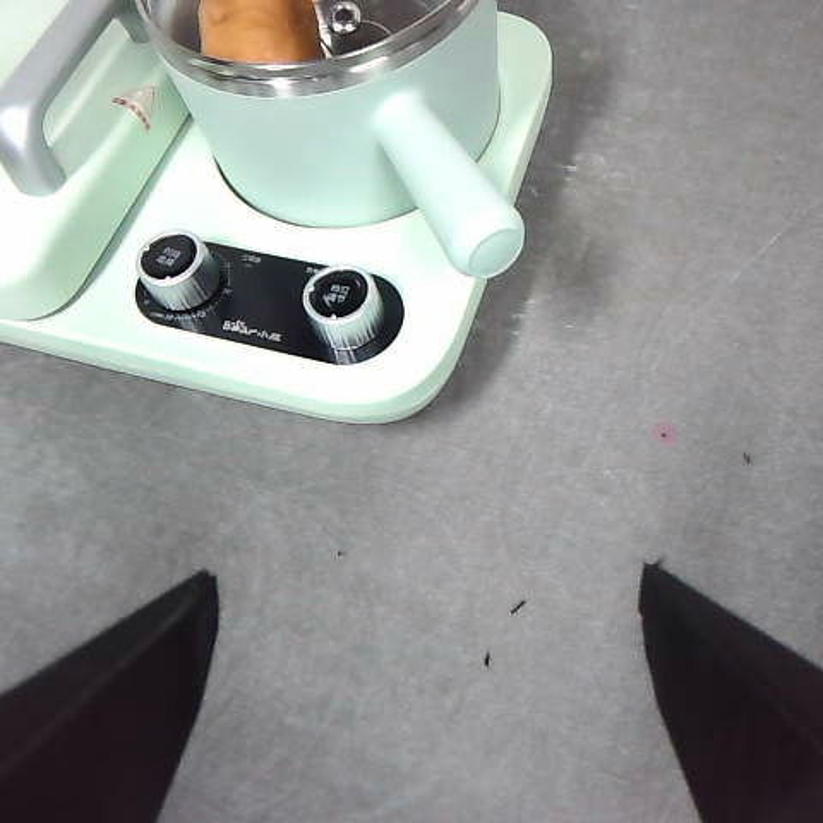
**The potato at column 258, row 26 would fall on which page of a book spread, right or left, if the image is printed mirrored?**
Right

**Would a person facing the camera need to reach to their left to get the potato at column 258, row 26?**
No

